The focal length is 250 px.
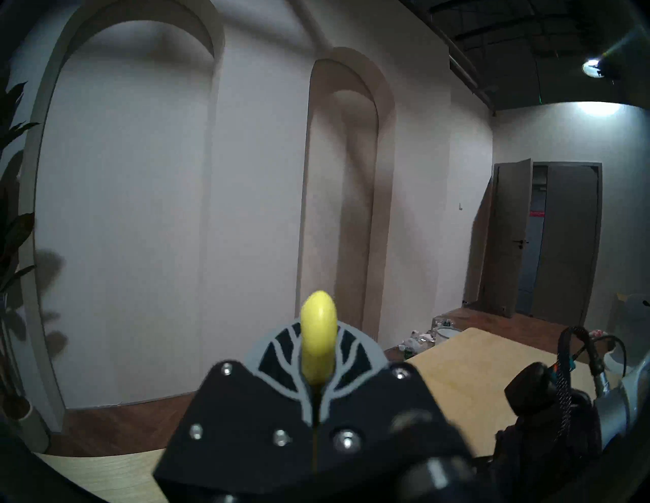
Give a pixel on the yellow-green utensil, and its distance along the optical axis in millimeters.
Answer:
(318, 337), 88 millimeters

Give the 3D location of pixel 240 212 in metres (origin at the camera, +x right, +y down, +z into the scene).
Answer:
(-0.386, -0.181, 1.201)

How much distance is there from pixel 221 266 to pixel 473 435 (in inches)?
44.95

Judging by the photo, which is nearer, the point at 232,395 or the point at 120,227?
the point at 232,395

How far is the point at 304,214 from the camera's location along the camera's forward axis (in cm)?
164.8

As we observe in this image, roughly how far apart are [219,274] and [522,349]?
1.198m

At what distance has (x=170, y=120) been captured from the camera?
3.625 feet

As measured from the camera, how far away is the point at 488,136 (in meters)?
3.403

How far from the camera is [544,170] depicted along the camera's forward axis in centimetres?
302.9

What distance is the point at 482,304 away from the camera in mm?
3604

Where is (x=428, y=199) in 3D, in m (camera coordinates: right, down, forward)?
(0.987, -0.450, 2.158)

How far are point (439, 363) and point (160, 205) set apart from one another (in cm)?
129.7

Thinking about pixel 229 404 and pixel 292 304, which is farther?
pixel 292 304

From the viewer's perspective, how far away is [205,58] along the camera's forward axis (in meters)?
1.146

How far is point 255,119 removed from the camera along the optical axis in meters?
1.181

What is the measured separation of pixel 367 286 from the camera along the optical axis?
2.041m

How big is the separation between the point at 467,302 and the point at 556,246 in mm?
1477
